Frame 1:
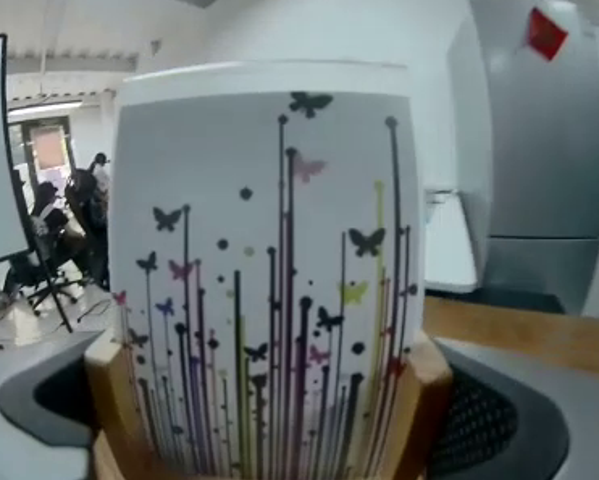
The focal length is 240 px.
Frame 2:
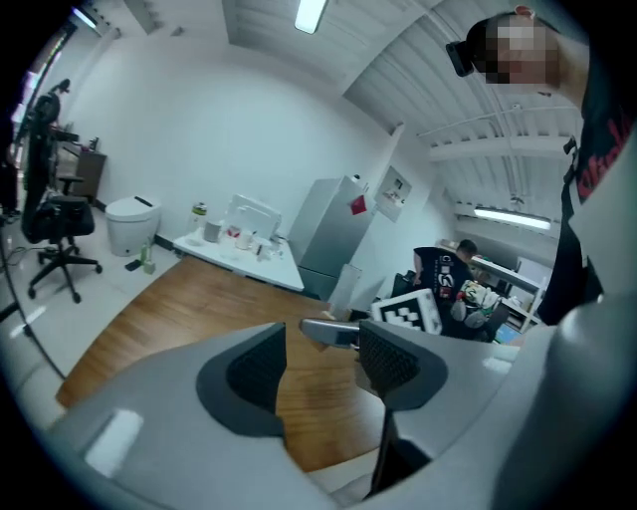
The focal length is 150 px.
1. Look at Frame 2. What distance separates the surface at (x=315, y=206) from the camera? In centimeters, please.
Looks like 136.6 cm.
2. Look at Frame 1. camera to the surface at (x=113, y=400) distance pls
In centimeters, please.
Looks like 6.2 cm.
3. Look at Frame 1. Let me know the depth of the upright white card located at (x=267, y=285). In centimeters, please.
Maybe 7.2 cm.
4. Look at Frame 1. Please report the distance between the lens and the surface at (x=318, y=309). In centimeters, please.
The camera is 7.4 cm from the surface at (x=318, y=309).
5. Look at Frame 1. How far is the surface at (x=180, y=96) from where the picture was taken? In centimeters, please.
Depth: 6.6 cm.
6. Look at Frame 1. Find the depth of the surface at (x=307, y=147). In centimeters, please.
Its depth is about 7.1 cm.
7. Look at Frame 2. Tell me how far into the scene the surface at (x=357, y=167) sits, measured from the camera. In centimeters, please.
165.5 cm.
